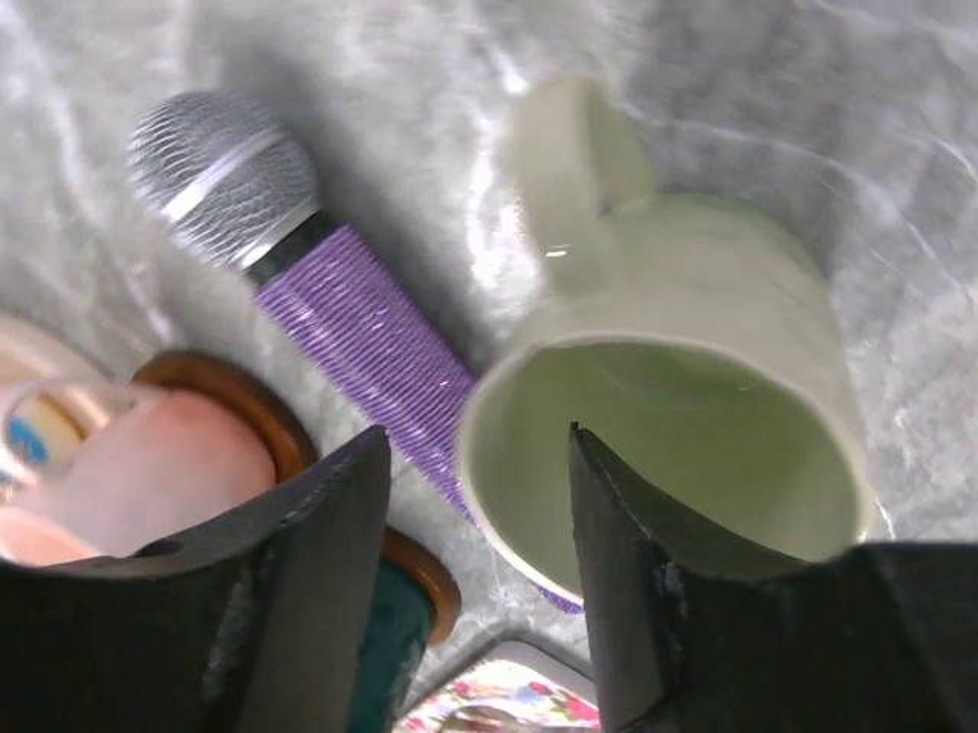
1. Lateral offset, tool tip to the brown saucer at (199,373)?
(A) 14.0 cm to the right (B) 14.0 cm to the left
B
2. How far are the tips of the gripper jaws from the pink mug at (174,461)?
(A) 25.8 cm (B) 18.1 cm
B
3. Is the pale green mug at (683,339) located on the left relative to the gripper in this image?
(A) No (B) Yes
A
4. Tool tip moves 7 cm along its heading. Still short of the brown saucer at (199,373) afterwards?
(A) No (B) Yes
B
